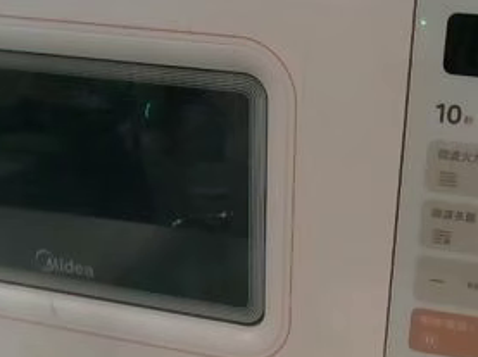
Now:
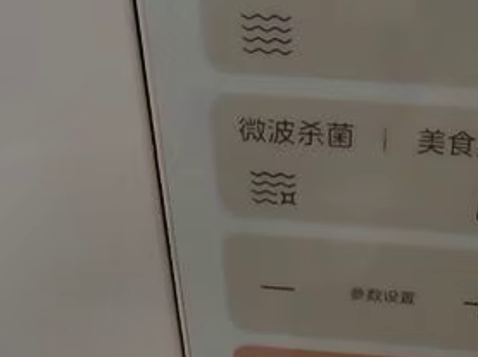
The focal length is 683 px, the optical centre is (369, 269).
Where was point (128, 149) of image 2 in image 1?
[386, 217]
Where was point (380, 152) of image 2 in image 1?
out of view
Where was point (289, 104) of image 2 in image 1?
[452, 204]
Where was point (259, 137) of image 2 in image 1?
[439, 216]
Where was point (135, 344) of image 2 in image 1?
[367, 304]
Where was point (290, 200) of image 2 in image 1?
[447, 242]
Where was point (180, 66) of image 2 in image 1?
[413, 188]
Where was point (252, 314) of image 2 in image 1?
[423, 292]
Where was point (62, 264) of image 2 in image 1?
[345, 264]
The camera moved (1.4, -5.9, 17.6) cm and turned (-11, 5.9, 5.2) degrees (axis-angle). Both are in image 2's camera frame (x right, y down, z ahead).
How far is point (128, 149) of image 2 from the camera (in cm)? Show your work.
Match in image 1: (386, 217)
Lens distortion: small
With the camera's turn undone = (386, 217) rotated by (11, -5.9, -5.2) degrees = (304, 83)
Parallax in x = 304 - 128 = 176 px
Pixels from centre = 304 - 369 = -65 px
Depth = (focal length * move right - pixels from centre * move ahead) / parallax = (683 * 1.4 - (-65) * 17.6) / 176 = (956.2 - (-1144)) / 176 = 2100.2 / 176 = 11.9 cm
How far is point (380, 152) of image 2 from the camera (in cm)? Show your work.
Match in image 1: out of view, so can't triangulate
Depth ~ 11.4 cm
